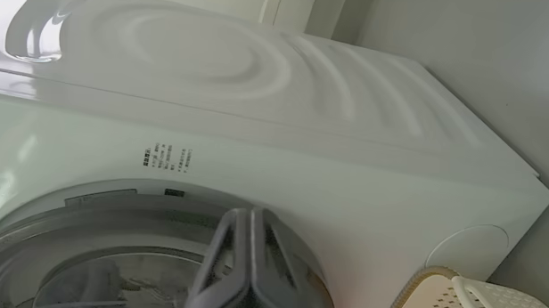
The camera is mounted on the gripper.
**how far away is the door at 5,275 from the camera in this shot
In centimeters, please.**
Roughly 44.2 centimeters.

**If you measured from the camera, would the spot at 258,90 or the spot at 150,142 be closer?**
The spot at 150,142.

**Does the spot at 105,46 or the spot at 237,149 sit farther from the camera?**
The spot at 105,46.

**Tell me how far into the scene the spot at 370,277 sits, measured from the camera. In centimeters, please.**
Roughly 57.2 centimeters.

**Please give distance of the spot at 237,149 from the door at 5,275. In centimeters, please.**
Roughly 28.2 centimeters.

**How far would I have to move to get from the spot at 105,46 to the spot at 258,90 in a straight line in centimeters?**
Roughly 19.4 centimeters.

